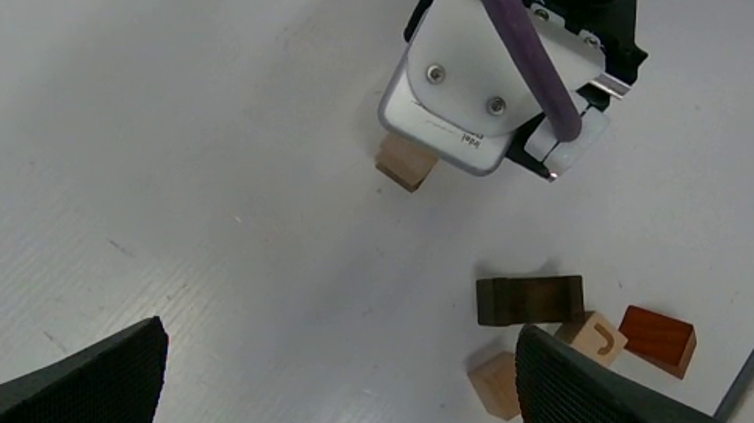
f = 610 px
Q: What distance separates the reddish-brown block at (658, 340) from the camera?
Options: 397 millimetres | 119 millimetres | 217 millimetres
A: 397 millimetres
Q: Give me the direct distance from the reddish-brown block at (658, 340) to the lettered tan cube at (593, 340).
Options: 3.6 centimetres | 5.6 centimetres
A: 5.6 centimetres
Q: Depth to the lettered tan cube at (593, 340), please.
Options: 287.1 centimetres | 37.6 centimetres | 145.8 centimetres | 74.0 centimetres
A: 37.6 centimetres
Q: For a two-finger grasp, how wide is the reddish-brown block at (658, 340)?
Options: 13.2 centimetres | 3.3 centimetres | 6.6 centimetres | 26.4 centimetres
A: 3.3 centimetres
